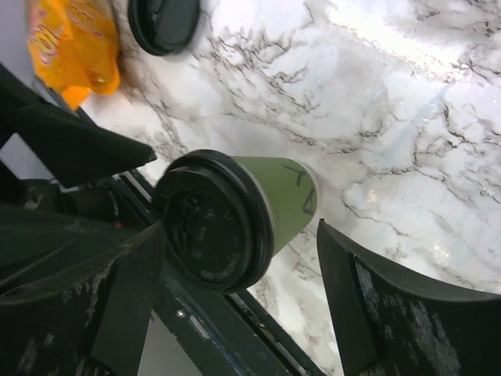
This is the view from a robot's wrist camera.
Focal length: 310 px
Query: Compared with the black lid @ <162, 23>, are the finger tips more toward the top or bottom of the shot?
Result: bottom
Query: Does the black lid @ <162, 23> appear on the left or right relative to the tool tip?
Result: left
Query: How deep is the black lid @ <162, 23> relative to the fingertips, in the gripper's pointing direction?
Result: 26.5 centimetres
